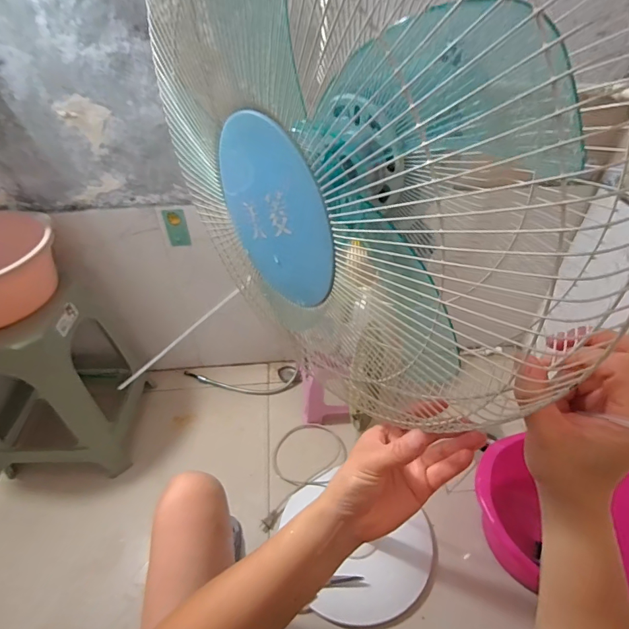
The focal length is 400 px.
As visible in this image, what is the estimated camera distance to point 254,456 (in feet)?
3.95

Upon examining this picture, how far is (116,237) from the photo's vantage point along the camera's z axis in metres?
1.16

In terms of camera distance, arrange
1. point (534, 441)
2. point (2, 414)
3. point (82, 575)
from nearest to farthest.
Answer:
point (534, 441) → point (82, 575) → point (2, 414)

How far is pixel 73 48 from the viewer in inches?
35.51

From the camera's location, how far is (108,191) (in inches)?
42.69

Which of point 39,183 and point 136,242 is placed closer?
point 39,183

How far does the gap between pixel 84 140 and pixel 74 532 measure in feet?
3.30

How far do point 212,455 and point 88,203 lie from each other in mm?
798

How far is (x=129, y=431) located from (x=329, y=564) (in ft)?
3.54

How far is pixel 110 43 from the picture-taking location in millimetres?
915

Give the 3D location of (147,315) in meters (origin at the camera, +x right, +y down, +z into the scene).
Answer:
(-0.570, 0.017, 1.359)

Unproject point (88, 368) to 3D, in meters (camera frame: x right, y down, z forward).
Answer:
(-0.764, 0.193, 1.321)

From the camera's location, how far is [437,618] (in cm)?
84.2

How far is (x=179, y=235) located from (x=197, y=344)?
19.55 inches

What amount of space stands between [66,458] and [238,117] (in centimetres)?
114.4

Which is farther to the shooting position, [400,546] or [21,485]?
[21,485]

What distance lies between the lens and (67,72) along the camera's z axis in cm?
91.8

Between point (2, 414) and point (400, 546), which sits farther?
point (2, 414)

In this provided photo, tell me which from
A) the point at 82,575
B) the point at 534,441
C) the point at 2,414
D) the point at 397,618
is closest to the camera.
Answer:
the point at 534,441

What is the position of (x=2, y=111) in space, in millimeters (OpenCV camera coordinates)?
(-697, -443, 946)

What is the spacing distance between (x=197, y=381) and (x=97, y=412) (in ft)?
1.33

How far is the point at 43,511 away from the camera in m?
1.02

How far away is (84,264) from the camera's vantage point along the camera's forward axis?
3.767 feet
